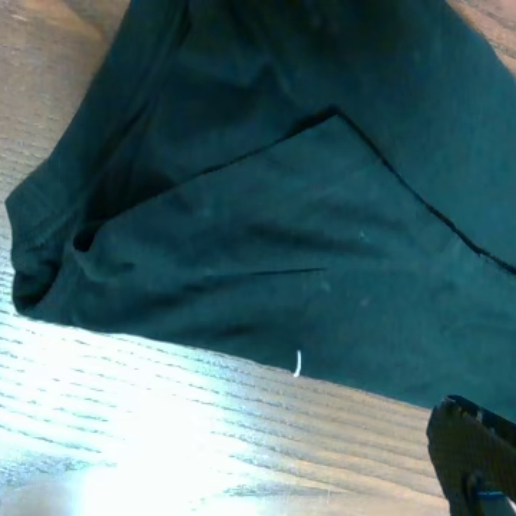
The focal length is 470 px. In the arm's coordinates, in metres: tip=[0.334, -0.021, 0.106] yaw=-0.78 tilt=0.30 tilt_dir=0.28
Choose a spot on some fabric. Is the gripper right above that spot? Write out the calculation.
Fabric: at (313, 191)
Spot straight below the gripper: (172, 283)
Error right in the picture ≈ 0.062 m
Error up in the picture ≈ 0.041 m
Picture right, in the arm's axes = (cos(yaw), sin(yaw)) = (cos(-0.78), sin(-0.78)) = (0.711, -0.703)
Picture up, in the arm's axes = (-sin(yaw), cos(yaw)) = (0.703, 0.711)
Move = error right × picture right + error up × picture up = 0.062 × (0.711, -0.703) + 0.041 × (0.703, 0.711) = (0.073, -0.014) m
New position = tip + move = (0.334, -0.021) + (0.073, -0.014) = (0.407, -0.035) m
Distance to move = √(0.073² + (-0.014)²) = 0.074 m
Lined up (within 0.02 m)? 0.074 ≥ 0.02, so no
